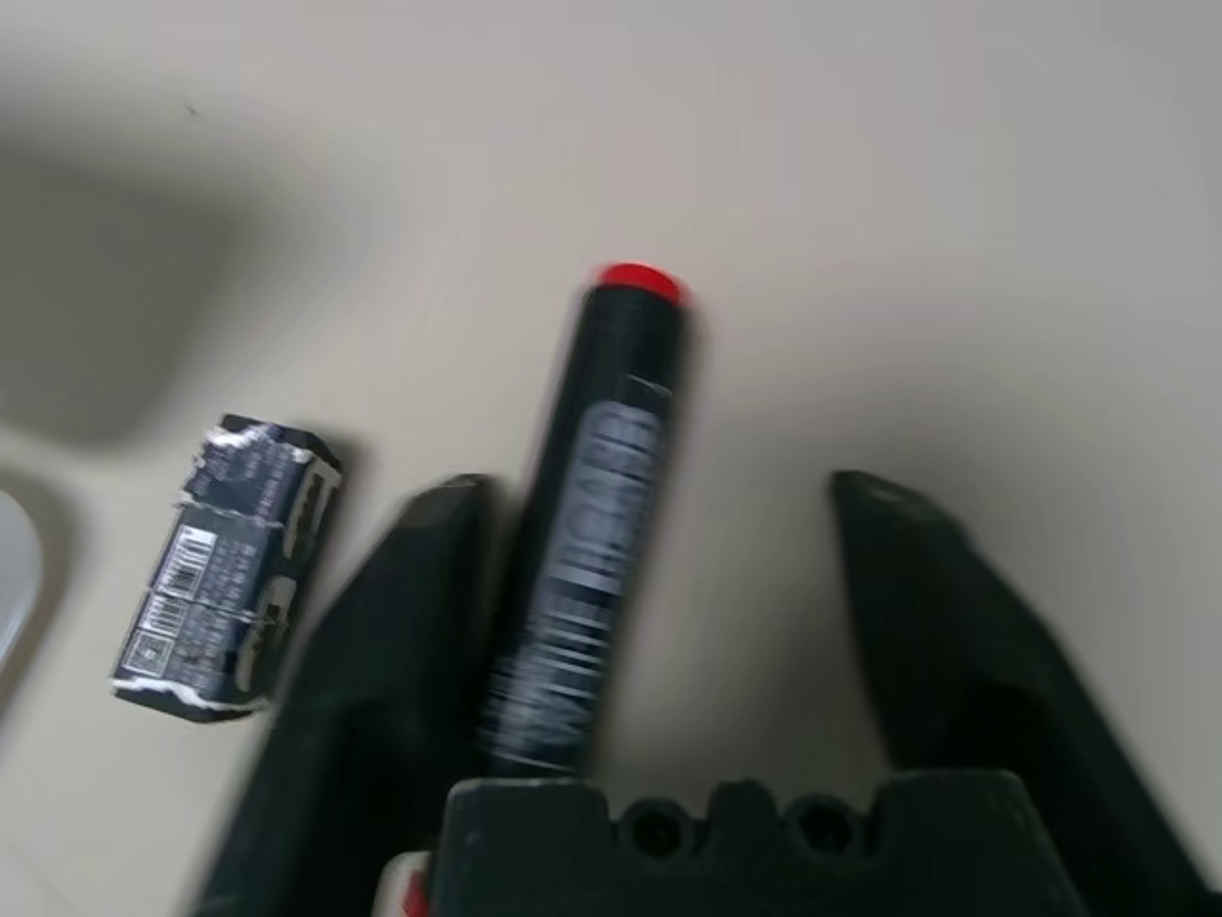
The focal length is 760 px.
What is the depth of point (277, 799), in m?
0.065
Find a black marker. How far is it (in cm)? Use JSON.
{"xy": [575, 554], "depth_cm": 10.5}
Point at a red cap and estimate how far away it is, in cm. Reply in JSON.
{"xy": [646, 277], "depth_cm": 12.2}
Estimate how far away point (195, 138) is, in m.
0.138
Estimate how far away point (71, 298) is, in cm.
13.1
